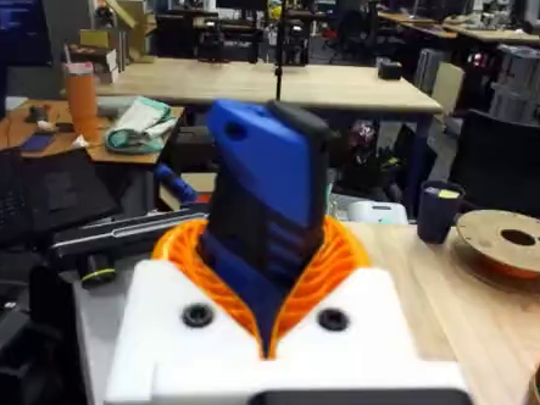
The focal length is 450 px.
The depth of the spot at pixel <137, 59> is 117.8 inches.
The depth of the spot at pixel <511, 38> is 158.4 inches.
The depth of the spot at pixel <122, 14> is 116.6 inches.
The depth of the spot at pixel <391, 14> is 233.6 inches.
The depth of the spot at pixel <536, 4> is 155.2 inches.
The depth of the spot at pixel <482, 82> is 179.6 inches.
